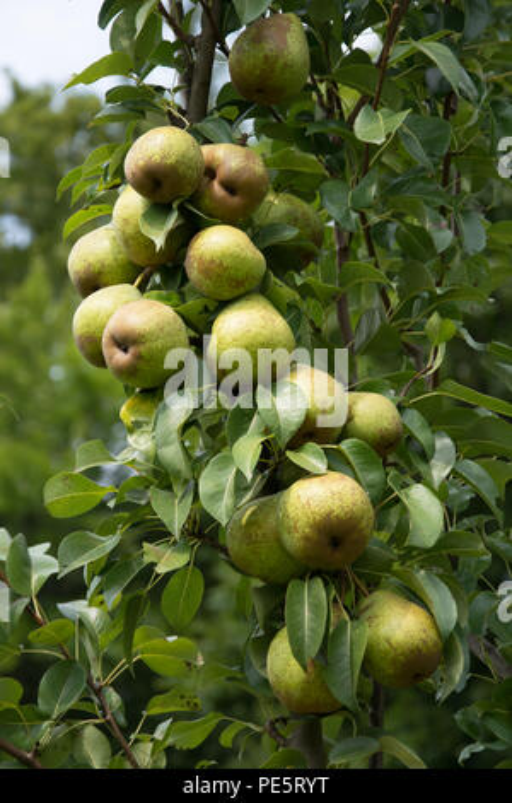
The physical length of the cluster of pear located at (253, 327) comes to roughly 18.3 inches.
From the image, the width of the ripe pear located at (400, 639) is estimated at 2.9 inches.
